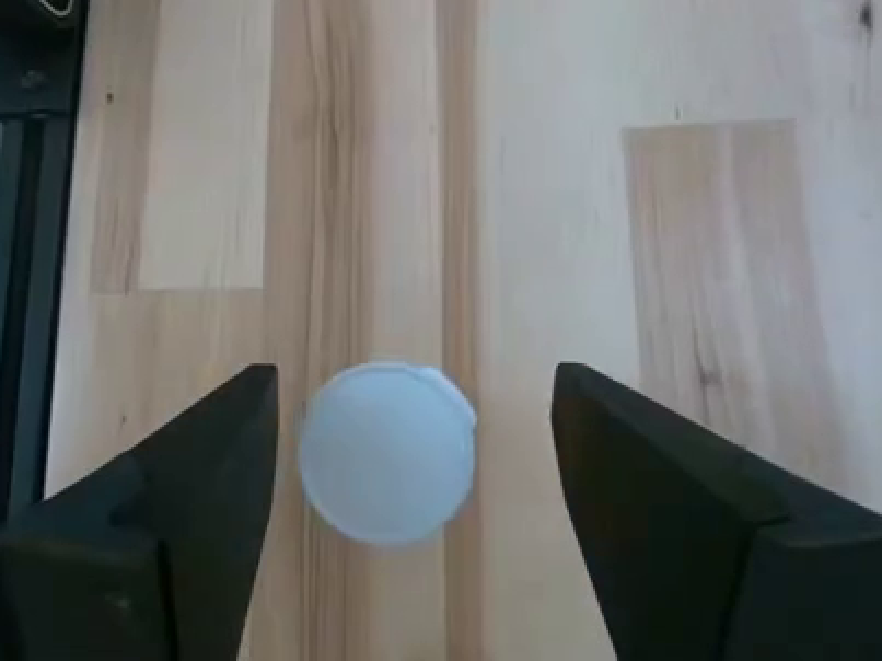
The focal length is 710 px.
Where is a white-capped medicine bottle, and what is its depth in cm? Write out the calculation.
Position in the image: (388, 451)
Opposite edges: (387, 362), (387, 546)
Span in the image = 546 − 362 = 184 px
Physical span ≈ 2.5 cm
Depth = focal length × physical span ÷ span in the image = 710 × 2.5 ÷ 184 = 9.6 cm
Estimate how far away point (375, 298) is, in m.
0.171
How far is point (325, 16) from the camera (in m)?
0.188
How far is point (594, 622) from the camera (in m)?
0.150
